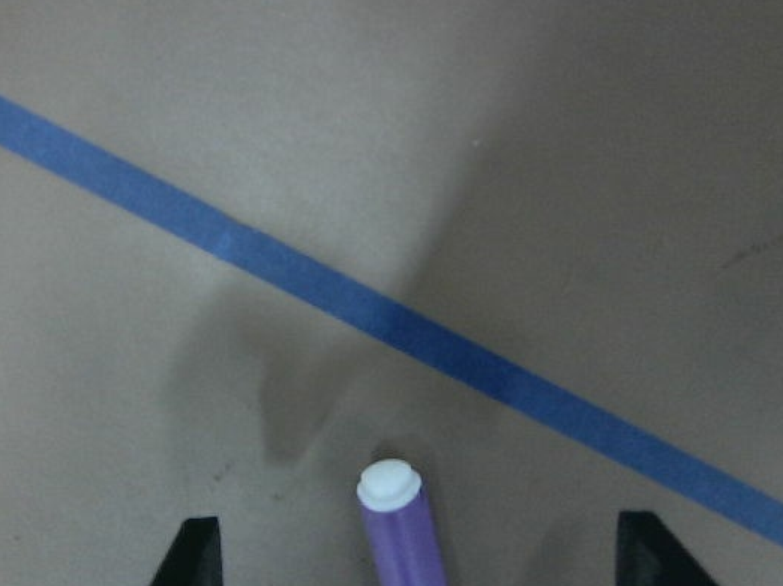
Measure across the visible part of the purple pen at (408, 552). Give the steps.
True size: about 1.5 cm
Edges: (375, 561), (437, 546)
Size in the image = sqrt((437 - 375)^2 + (561 - 546)^2) = 64 px
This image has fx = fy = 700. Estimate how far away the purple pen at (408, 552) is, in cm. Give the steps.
Depth = focal length * true size / size in the image = 700 * 1.5 / 64 = 16.4 cm
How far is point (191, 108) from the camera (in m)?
0.147
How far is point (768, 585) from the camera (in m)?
0.173
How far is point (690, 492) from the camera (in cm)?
16.7
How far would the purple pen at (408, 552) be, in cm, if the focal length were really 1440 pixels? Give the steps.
Depth = focal length * true size / size in the image = 1440 * 1.5 / 64 = 33.8 cm
